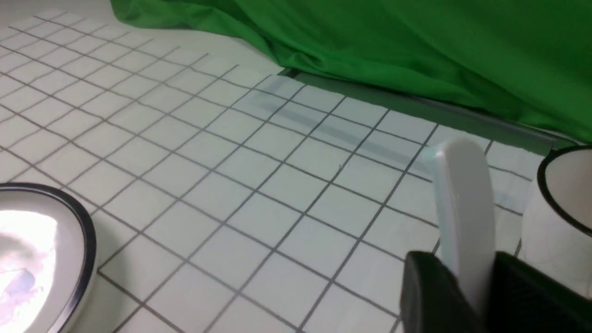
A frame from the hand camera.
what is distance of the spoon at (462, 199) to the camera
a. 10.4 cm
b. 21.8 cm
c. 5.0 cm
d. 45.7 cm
a. 10.4 cm
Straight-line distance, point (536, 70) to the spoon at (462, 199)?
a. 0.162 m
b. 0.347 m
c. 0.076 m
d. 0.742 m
b. 0.347 m
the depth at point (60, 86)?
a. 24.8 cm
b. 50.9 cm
b. 50.9 cm
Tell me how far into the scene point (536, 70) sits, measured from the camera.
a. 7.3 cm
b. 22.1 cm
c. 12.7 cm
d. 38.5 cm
d. 38.5 cm
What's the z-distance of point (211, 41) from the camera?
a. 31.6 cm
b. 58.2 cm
b. 58.2 cm
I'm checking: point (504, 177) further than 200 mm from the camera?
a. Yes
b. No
a. Yes
